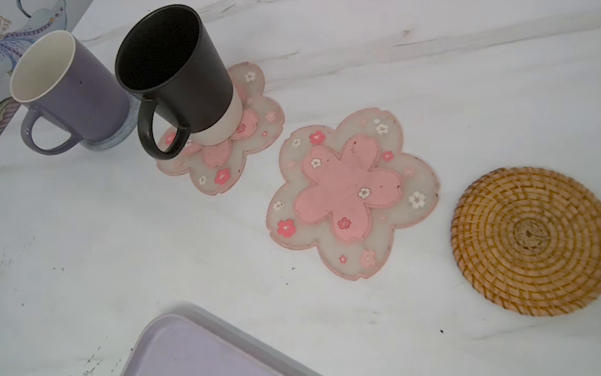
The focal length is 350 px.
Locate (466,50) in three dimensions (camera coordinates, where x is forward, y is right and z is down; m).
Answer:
(0.345, 0.158, -0.120)

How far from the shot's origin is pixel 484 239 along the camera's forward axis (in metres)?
0.27

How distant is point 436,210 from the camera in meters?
0.29

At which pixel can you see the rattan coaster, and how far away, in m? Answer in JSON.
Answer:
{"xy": [534, 240], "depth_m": 0.258}

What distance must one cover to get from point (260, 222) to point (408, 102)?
0.577ft

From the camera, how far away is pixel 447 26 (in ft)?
1.19

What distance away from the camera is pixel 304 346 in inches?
11.01

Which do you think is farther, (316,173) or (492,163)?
(316,173)

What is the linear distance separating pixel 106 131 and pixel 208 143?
5.39 inches

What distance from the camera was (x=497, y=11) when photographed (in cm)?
35.3

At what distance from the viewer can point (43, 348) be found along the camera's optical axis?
352 mm

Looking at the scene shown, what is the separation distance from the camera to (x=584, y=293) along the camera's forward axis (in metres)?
0.24

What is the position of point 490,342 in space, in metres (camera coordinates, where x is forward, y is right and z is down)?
(0.244, 0.135, 0.102)

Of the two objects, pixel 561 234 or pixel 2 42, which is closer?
pixel 561 234

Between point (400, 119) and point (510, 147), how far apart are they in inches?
3.68

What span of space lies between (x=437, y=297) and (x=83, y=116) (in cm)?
39.9

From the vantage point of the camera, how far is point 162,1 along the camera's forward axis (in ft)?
1.73

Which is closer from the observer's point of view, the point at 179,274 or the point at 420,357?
the point at 420,357
